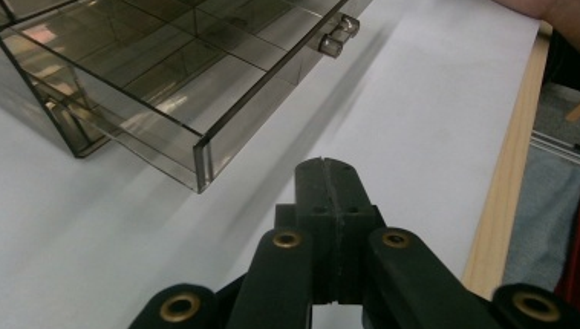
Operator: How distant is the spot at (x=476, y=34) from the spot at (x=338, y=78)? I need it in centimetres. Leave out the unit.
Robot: 15.3
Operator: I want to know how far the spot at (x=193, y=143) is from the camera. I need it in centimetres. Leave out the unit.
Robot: 11.2
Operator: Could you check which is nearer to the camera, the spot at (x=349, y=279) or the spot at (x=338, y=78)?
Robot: spot at (x=349, y=279)
